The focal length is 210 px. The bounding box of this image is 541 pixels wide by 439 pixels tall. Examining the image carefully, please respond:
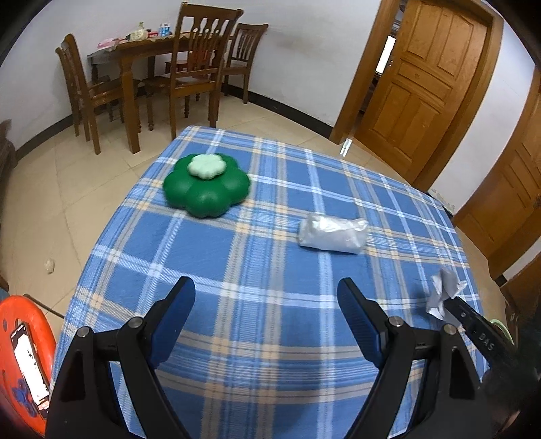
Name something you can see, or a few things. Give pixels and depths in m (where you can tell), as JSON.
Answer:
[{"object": "wooden dining table", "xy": [135, 51]}, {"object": "blue plaid tablecloth", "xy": [264, 257], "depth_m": 0.189}, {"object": "wooden door", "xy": [416, 78], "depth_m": 1.101}]

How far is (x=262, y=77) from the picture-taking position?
1695 mm

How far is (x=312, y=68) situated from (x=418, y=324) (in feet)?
6.229

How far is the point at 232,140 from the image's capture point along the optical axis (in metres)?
0.311

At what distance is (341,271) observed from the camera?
0.639ft

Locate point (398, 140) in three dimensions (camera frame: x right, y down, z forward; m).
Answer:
(1.201, -0.767, 1.533)

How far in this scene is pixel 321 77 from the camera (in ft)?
4.584

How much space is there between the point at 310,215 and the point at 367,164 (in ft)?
5.485

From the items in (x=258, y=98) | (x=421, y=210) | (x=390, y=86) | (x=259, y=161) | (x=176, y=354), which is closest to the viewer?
(x=176, y=354)

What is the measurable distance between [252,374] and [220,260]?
0.327 feet

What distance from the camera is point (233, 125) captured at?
1524 mm

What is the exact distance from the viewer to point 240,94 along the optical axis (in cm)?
194.5

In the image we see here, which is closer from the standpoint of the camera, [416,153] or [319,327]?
[319,327]

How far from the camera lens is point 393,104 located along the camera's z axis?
1.416 meters

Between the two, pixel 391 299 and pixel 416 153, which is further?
pixel 416 153

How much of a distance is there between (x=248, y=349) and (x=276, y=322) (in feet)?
0.105

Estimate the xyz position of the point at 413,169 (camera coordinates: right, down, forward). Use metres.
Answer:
(1.317, -0.490, 1.501)

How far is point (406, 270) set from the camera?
0.212 m
